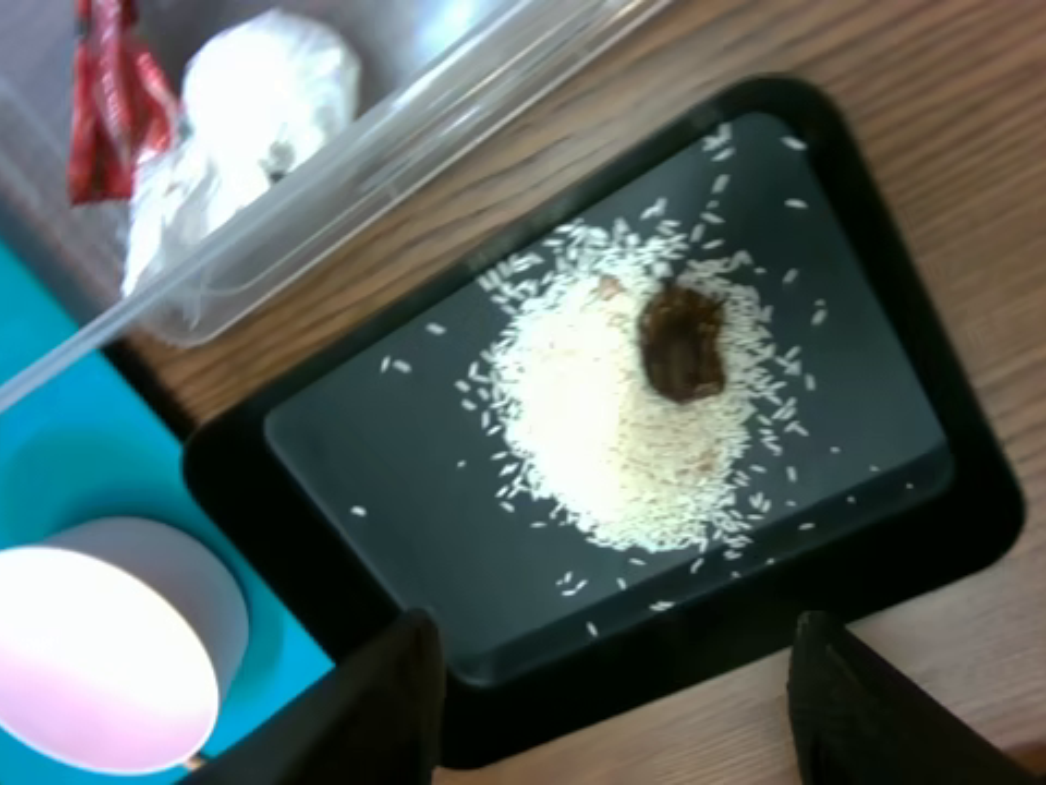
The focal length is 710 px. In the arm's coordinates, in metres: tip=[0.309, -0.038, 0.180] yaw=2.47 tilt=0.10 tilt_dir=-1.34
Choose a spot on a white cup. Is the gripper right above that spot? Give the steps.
White cup: pixel (99, 629)
Going straight down, the gripper lands at: (652, 317)
Gap right in the picture ≈ -0.232 m
Gap up in the picture ≈ -0.136 m
Picture right, in the arm's axes = (cos(yaw), sin(yaw)) = (cos(2.47), sin(2.47)) = (-0.783, 0.622)
Picture up, in the arm's axes = (-sin(yaw), cos(yaw)) = (-0.622, -0.783)
Move = gap right · picture right + gap up · picture up = -0.232 · (-0.783, 0.622) + (-0.136) · (-0.622, -0.783) = (0.266, -0.038) m
Target = tip + move = (0.309, -0.038) + (0.266, -0.038) = (0.575, -0.076) m
Distance to move = √(0.266² + (-0.038)²) = 0.269 m
Lined up (within 0.02 m)? 0.269 ≥ 0.02, so no
